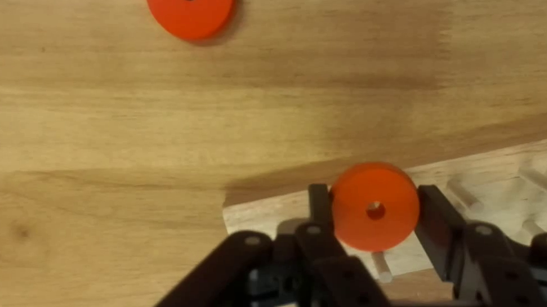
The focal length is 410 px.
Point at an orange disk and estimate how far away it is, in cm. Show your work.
Position in the image: (374, 194)
Endpoints: (372, 162), (379, 251)
Span in pixels = √((379 - 372)² + (251 - 162)²) = 89 px
Real span ≈ 3.5 cm
Depth = focal length · real span / span in pixels = 410 · 3.5 / 89 = 16.1 cm
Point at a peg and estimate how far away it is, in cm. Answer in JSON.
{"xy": [533, 176], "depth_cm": 18.1}
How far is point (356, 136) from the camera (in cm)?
19.2
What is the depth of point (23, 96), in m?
0.184
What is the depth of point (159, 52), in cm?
18.0
